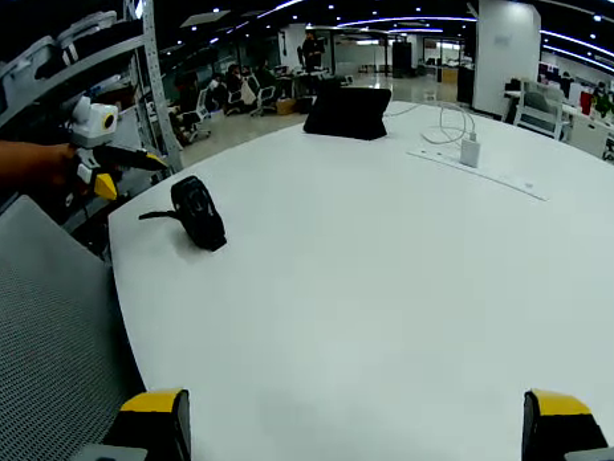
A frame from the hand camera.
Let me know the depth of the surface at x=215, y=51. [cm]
I'd say 518.0 centimetres.
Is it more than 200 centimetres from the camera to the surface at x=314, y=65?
Yes
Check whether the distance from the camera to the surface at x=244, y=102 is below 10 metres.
Yes
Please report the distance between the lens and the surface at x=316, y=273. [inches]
The surface at x=316, y=273 sits about 11.7 inches away.
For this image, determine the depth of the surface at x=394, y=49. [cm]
About 523.9 centimetres from the camera.
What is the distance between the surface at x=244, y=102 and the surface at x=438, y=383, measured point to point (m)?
~5.423 metres
